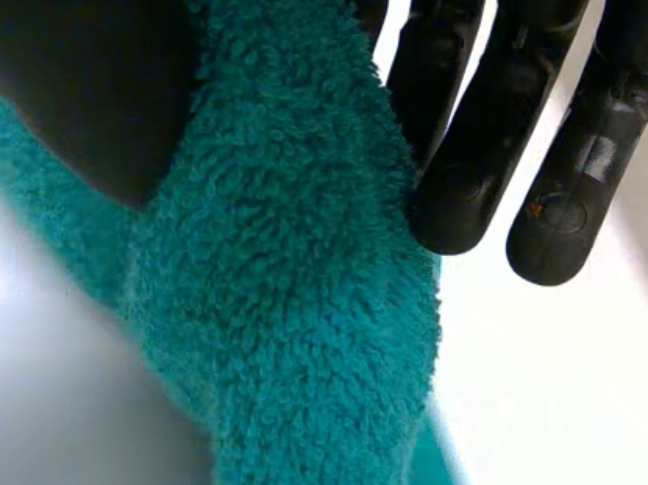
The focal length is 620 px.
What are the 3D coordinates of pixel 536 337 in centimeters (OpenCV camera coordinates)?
(17.7, 7.9, 50.0)

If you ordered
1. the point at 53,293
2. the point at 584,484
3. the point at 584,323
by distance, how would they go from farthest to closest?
the point at 584,323, the point at 584,484, the point at 53,293

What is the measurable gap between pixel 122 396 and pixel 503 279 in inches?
13.68

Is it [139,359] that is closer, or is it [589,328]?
[139,359]

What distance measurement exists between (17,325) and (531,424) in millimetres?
349

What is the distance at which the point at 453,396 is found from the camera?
0.380m

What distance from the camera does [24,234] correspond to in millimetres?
236

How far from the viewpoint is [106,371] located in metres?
0.238

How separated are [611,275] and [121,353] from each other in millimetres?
549

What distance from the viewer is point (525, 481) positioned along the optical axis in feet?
1.300

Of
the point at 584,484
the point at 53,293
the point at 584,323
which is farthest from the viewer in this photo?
the point at 584,323

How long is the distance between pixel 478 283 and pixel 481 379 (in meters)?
0.084

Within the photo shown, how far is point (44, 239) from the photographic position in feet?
0.774

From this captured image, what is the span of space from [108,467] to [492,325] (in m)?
0.310

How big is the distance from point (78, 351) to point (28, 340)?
0.058 feet

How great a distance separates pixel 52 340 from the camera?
0.756ft

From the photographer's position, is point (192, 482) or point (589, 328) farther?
point (589, 328)

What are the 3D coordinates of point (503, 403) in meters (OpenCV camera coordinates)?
(0.125, 0.112, 0.418)

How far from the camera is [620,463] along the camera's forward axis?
51.3 centimetres

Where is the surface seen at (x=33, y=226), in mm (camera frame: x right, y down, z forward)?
(-108, -6, 236)

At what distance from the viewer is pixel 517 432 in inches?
16.34

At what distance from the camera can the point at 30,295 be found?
231mm

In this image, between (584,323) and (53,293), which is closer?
(53,293)
